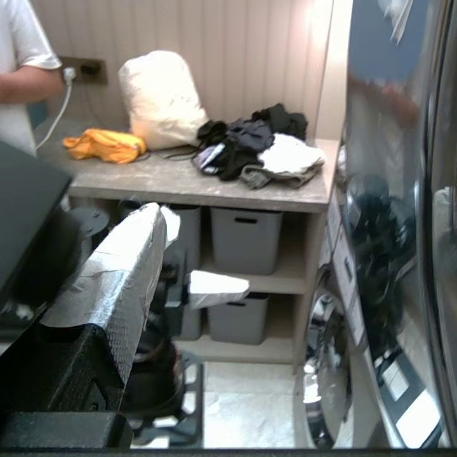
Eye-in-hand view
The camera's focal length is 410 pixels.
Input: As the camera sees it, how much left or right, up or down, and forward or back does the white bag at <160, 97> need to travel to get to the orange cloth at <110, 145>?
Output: left by 154 mm, down by 163 mm, back by 31 mm
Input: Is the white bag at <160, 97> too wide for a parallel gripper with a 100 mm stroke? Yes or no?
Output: yes
